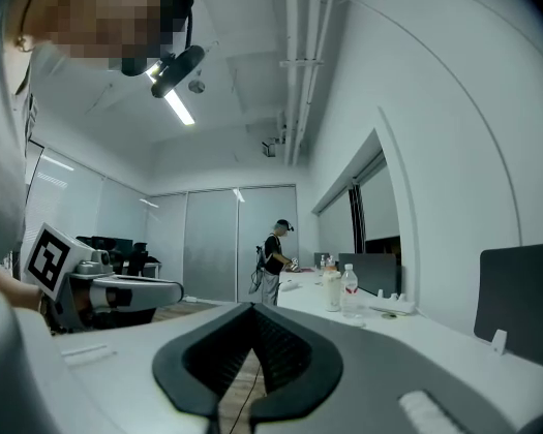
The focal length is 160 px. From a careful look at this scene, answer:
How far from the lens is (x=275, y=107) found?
2.510 m

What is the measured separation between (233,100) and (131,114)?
201.7cm

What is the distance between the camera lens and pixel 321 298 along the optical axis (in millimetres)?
867

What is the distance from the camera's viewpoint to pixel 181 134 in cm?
290.7

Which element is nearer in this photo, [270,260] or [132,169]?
[270,260]

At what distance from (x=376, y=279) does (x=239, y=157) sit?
3.148 meters

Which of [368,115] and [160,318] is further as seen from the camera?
[160,318]

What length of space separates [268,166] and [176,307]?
3.192 metres

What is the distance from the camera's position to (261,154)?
3167mm

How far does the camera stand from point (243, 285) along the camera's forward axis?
2691 mm

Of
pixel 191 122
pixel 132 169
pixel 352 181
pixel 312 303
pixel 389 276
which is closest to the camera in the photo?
pixel 389 276

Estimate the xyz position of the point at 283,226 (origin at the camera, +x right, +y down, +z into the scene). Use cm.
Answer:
(18.5, 14.4, 231.1)

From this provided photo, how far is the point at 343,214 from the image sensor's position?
1.792 meters

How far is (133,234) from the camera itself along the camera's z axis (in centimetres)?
259.3

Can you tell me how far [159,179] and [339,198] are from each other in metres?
3.760

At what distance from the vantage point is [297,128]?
2.235 m

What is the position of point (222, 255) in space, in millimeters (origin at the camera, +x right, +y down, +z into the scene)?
(-919, 738, 2813)

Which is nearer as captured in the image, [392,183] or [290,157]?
[392,183]

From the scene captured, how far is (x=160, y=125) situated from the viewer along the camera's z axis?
8.239 ft

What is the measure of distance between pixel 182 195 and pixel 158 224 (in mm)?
857

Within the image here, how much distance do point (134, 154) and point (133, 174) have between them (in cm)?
47.0

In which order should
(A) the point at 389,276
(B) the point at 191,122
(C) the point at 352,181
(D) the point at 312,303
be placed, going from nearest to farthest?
(A) the point at 389,276 < (D) the point at 312,303 < (C) the point at 352,181 < (B) the point at 191,122

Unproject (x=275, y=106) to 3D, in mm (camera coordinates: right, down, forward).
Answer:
(111, -1957, 2492)
